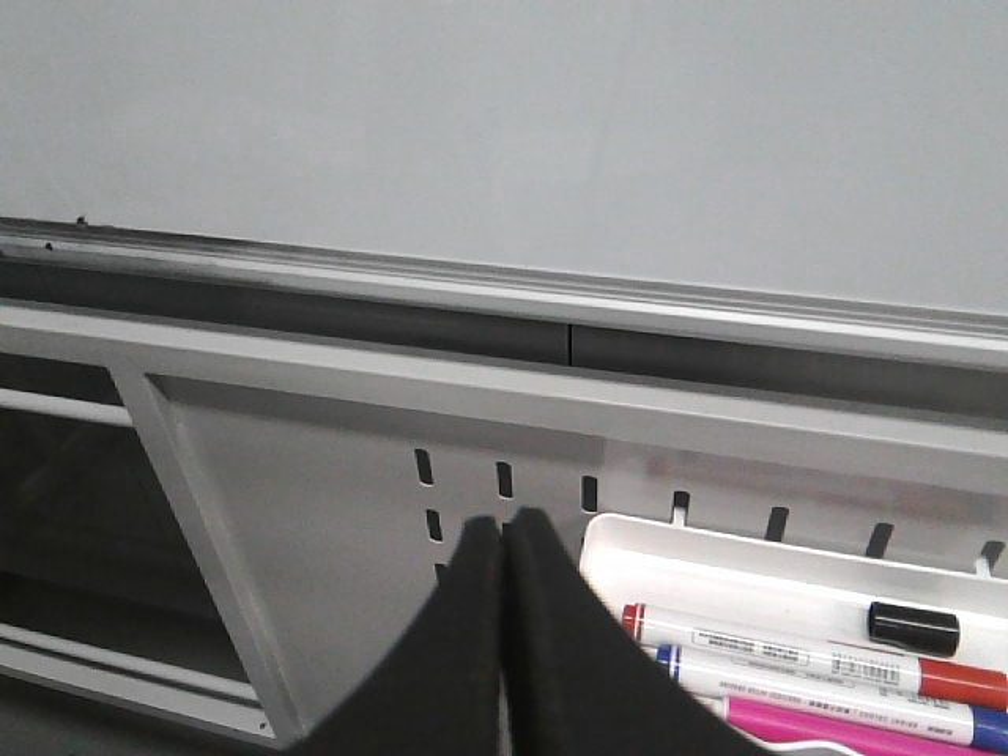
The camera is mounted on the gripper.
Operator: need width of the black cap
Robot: About 1.8 centimeters.
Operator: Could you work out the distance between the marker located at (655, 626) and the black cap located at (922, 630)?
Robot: About 11.0 centimeters.
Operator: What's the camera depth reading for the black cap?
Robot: About 32.5 centimeters.
